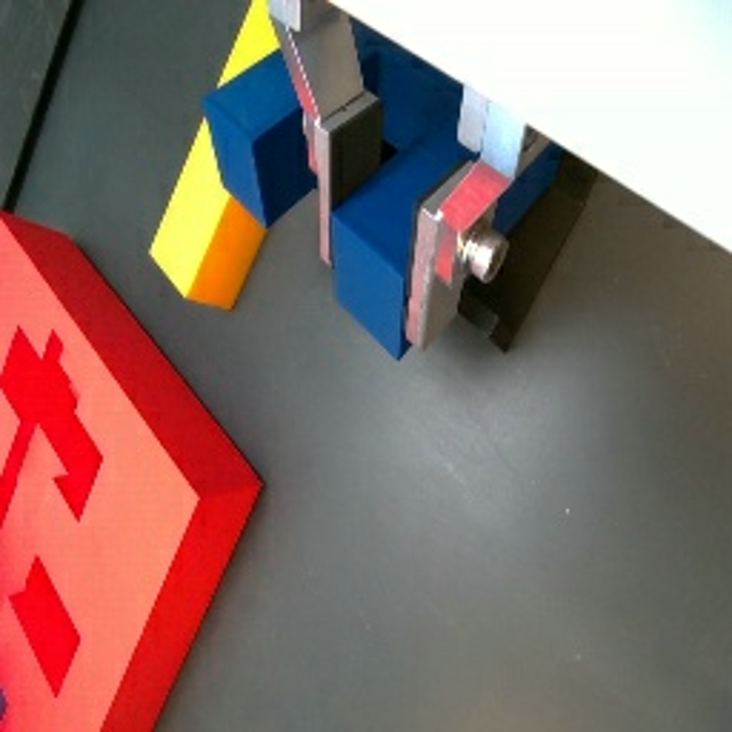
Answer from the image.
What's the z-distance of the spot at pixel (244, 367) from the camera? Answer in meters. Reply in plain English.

Along the camera's viewing axis, the spot at pixel (244, 367) is 0.268 meters out.

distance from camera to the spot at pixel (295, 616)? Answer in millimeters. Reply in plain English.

The camera is separated from the spot at pixel (295, 616) by 245 millimeters.

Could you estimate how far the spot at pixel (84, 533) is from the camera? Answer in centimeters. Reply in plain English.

Seen from the camera, the spot at pixel (84, 533) lies at a depth of 24.2 centimeters.

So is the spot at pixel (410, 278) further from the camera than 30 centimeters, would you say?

no

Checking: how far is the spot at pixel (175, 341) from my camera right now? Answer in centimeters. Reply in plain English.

The spot at pixel (175, 341) has a depth from the camera of 29.4 centimeters.

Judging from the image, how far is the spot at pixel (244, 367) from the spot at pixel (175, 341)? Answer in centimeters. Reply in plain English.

Measured in 3D, the distance from the spot at pixel (244, 367) to the spot at pixel (175, 341) is 5.9 centimeters.

